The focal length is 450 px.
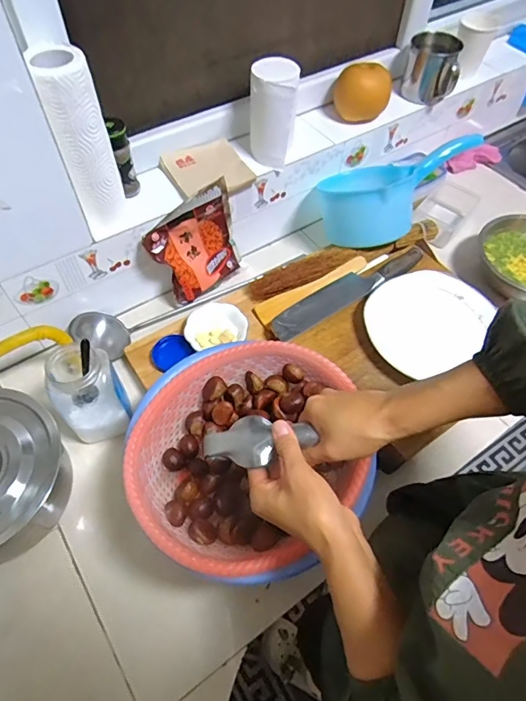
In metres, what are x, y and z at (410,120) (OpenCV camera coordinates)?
(0.284, -0.444, 0.861)

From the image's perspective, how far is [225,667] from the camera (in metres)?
0.506

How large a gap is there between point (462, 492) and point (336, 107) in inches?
27.82

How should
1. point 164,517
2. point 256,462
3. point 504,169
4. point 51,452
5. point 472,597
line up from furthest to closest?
1. point 504,169
2. point 51,452
3. point 164,517
4. point 256,462
5. point 472,597

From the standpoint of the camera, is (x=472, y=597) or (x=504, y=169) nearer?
(x=472, y=597)

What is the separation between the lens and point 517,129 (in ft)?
3.568

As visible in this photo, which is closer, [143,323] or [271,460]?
[271,460]

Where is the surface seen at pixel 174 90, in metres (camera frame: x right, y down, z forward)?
(-0.132, -0.390, 0.668)

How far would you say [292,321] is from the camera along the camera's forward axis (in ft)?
2.267

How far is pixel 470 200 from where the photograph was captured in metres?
0.904

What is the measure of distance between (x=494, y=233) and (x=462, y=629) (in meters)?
0.757

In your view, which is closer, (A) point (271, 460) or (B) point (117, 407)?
(A) point (271, 460)

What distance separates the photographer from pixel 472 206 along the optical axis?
915 mm

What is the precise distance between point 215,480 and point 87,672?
0.257 metres

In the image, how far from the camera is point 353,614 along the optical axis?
33.5 centimetres

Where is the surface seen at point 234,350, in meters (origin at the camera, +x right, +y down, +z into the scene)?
(-0.036, 0.000, 0.574)

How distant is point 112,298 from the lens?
78.0cm

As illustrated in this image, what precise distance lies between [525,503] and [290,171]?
0.631 meters

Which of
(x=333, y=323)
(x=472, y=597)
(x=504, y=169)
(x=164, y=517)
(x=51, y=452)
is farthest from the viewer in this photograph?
(x=504, y=169)

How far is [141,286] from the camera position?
0.790 m

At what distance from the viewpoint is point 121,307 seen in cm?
78.6

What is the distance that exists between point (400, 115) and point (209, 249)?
481 mm

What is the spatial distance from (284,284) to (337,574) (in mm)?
485
